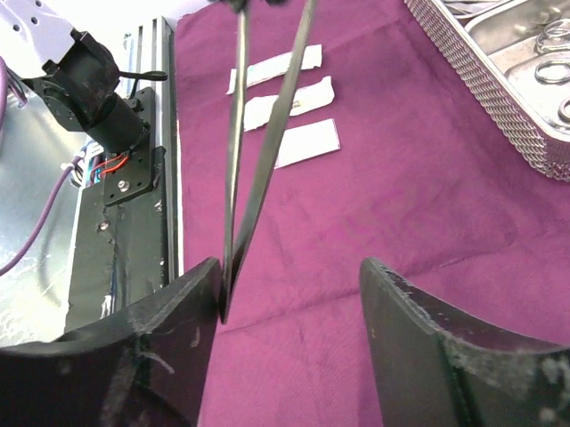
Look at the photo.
Camera distance of the tray at (535, 151)? Round it. Spell it out. Answer: Twenty-nine centimetres
How far does the camera sit from the spot at (362, 210)? Round it. Spell it out. Answer: Thirty-five centimetres
Is the spot at (163, 277) at less than 100 centimetres from the camera? Answer yes or no. Answer: Yes
Of the spot at (415, 195) and the spot at (69, 59), which one is farther from the camera? Answer: The spot at (69, 59)
How far apart are the spot at (487, 60) and the tray at (535, 151) in real space, point to point? Round it. Spell it out. Answer: Eight centimetres
What's the camera's distance to the spot at (313, 149)? Round it. Spell it out. Answer: Forty centimetres
